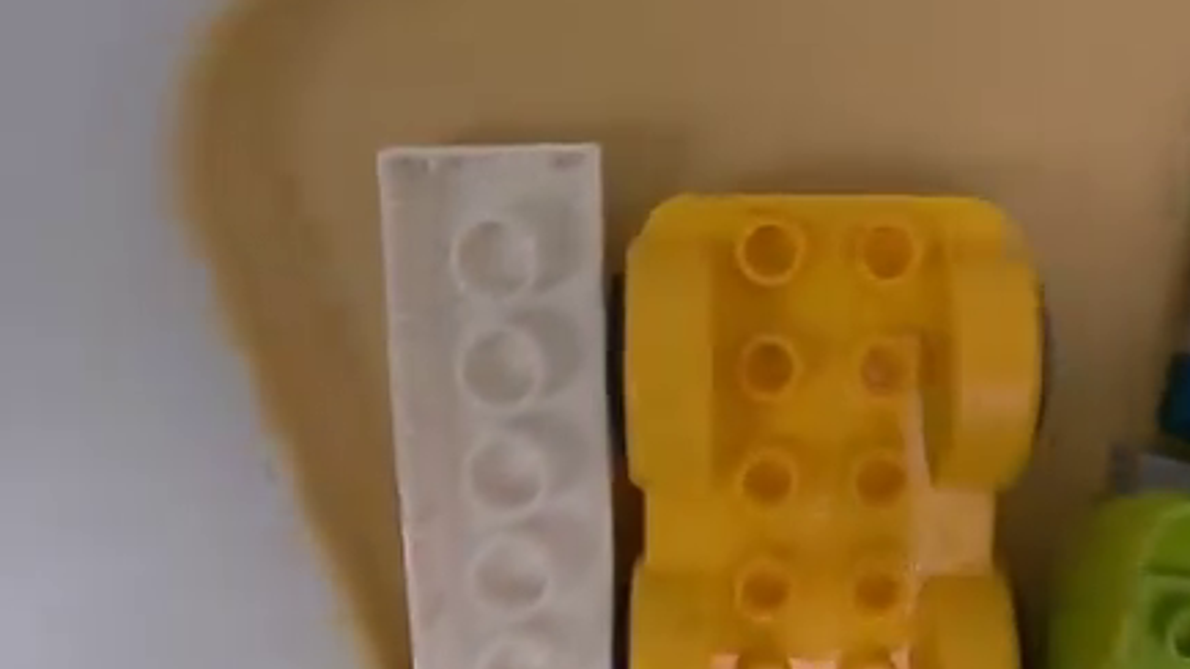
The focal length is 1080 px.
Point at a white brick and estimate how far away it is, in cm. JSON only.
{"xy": [503, 456], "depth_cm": 16.3}
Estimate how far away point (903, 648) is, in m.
0.160
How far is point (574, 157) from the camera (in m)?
0.155
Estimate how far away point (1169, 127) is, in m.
0.169
